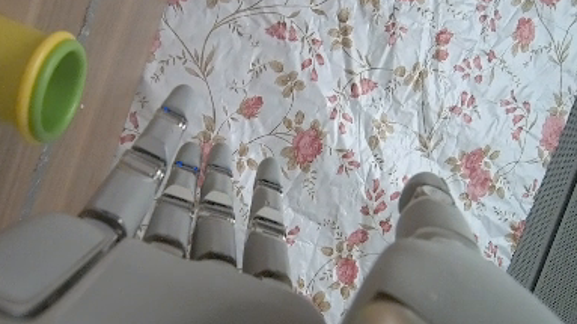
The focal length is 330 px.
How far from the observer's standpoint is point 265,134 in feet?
1.920

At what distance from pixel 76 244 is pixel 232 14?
1.790 ft

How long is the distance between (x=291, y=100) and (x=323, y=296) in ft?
1.120

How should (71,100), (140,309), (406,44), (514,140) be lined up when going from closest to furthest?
(140,309)
(71,100)
(406,44)
(514,140)

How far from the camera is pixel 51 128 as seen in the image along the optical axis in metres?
0.164

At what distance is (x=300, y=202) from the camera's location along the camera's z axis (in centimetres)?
61.2

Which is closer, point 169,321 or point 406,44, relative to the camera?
point 169,321

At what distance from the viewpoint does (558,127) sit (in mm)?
770

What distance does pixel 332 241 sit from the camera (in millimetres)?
635

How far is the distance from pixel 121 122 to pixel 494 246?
75.7cm

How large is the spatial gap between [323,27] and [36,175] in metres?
0.491

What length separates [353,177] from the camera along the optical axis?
0.631 meters

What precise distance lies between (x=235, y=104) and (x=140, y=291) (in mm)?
520

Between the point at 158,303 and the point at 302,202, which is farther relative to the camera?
the point at 302,202

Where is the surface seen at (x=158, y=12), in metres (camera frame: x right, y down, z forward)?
(-0.192, -0.201, 0.485)

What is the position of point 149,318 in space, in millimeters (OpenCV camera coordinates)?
(-25, 26, 57)

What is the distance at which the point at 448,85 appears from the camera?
2.245 ft

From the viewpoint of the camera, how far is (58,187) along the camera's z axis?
0.303 m

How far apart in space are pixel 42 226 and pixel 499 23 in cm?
82.9

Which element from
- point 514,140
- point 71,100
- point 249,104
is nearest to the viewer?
point 71,100

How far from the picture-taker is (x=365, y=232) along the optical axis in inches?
25.56

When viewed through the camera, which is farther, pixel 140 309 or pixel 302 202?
pixel 302 202

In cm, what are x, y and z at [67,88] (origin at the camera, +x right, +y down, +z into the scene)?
(-12.1, -3.7, 17.2)
